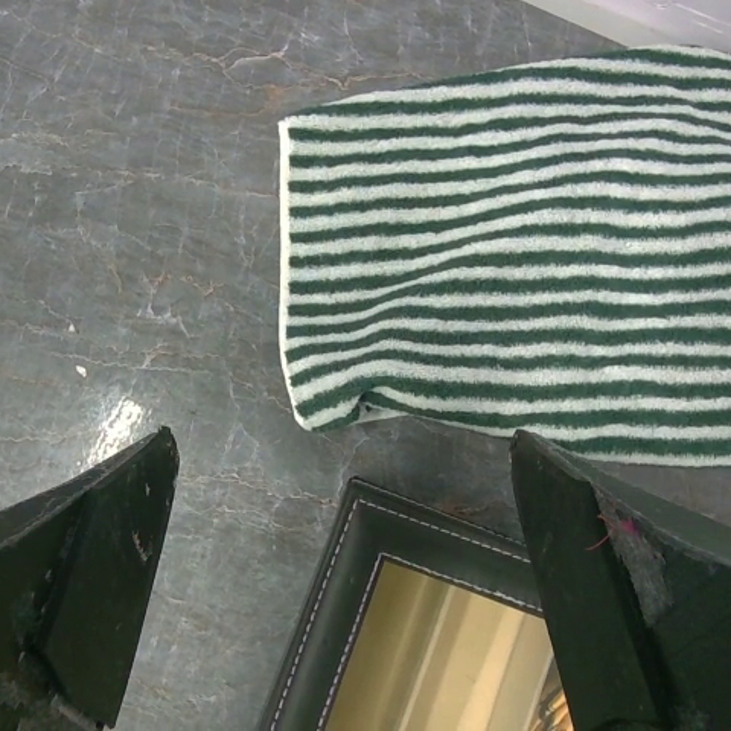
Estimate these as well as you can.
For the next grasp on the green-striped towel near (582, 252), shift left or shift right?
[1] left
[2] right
2

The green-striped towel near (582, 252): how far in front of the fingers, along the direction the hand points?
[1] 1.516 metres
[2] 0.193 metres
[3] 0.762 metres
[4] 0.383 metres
2

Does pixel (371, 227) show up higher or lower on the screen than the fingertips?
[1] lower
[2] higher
2

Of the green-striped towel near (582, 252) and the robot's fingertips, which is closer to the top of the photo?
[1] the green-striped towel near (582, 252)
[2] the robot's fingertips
1

